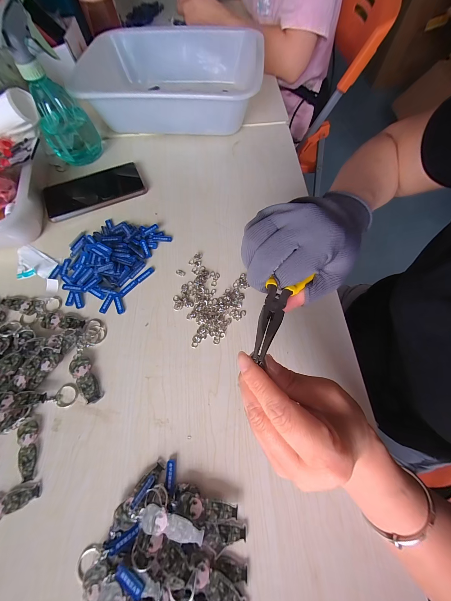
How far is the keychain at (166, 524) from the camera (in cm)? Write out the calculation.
Edges: (136, 517), (203, 541)
Physical span ≈ 6.7 cm
Span in pixels = √((203 − 136)² + (541 − 517)²) = 71 px
Focal length ≈ 220 px
Depth = focal length × physical span / span in pixels = 220 × 6.7 / 71 = 20.8 cm
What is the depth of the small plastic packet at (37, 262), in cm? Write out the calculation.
Edges: (17, 263), (58, 263)
Physical span ≈ 6.2 cm
Span in pixels = 58 − 17 = 41 px
Depth = focal length × physical span / span in pixels = 220 × 6.2 / 41 = 33.3 cm
